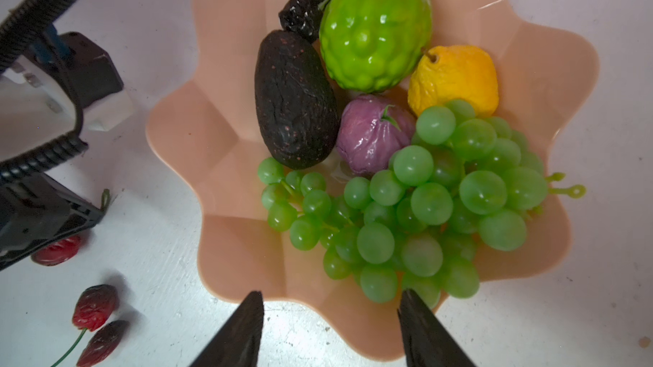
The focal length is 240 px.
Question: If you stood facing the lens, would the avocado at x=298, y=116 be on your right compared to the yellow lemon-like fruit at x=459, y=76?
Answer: yes

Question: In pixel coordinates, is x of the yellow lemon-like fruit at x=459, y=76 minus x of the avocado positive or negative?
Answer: positive

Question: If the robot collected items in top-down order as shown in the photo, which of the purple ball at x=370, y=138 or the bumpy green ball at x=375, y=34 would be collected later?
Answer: the purple ball

